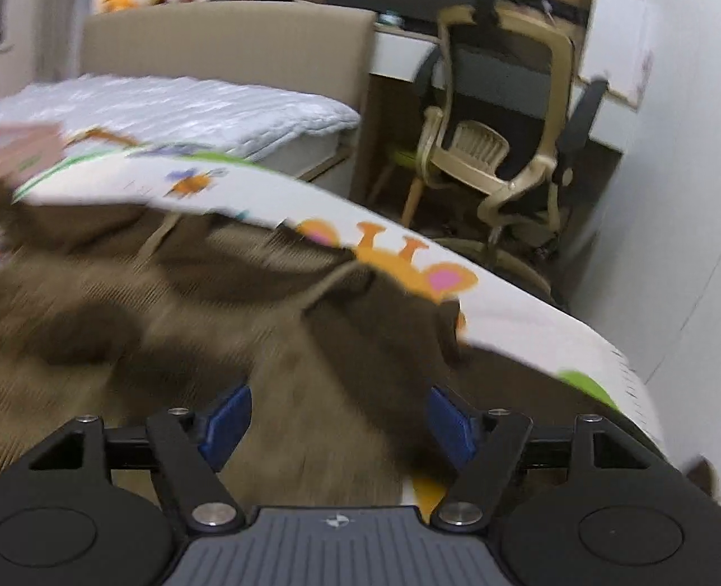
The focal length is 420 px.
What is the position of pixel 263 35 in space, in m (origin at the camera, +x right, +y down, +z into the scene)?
(-0.326, -0.902, 1.243)

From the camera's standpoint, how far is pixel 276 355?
0.25 metres

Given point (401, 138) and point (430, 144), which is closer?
point (430, 144)

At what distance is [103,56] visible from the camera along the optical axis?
144.2 cm

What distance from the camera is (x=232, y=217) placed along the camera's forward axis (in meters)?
0.40

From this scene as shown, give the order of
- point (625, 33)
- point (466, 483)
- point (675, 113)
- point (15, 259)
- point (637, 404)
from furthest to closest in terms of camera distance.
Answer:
point (625, 33), point (675, 113), point (637, 404), point (15, 259), point (466, 483)

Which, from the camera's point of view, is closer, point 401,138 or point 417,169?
point 417,169

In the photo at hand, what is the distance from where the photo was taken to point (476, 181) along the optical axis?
107.7 centimetres

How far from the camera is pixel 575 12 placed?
132.1 centimetres

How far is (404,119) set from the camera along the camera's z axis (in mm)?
1550

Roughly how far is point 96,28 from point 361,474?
7.144 ft

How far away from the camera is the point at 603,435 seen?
0.258ft

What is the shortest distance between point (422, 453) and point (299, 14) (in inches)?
56.42

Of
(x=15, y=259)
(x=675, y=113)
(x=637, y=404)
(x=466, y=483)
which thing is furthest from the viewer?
(x=675, y=113)

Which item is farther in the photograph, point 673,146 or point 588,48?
point 588,48

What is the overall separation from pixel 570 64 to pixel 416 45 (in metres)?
0.59

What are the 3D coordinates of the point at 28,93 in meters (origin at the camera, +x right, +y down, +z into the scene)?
(-1.292, -0.796, 1.123)

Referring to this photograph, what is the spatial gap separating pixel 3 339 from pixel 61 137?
50.8cm

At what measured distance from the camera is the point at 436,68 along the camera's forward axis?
1.18 metres

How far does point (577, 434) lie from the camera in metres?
0.08

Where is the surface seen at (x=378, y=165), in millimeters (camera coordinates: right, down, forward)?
(77, -533, 1709)

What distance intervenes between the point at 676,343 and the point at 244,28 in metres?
1.58

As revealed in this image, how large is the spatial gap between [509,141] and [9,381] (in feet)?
3.79
